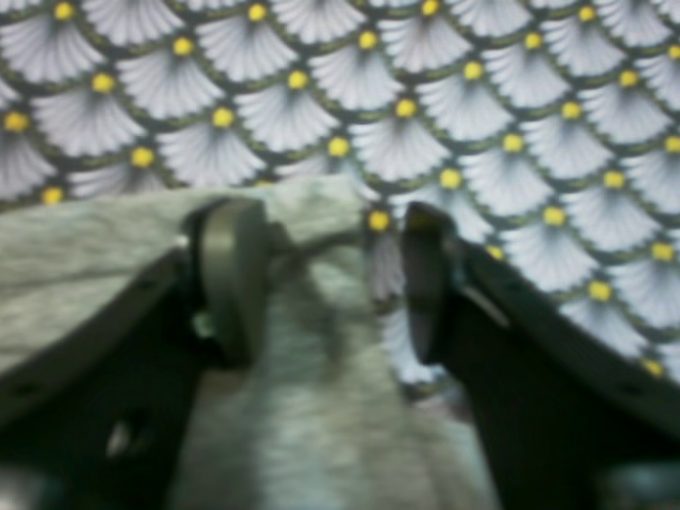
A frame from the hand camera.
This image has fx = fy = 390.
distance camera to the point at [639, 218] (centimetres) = 13.3
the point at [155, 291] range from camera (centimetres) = 7.7
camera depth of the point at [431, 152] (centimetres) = 12.7
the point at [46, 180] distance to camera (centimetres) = 11.3
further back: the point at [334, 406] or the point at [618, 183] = point at [618, 183]
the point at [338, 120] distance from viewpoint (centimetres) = 12.5
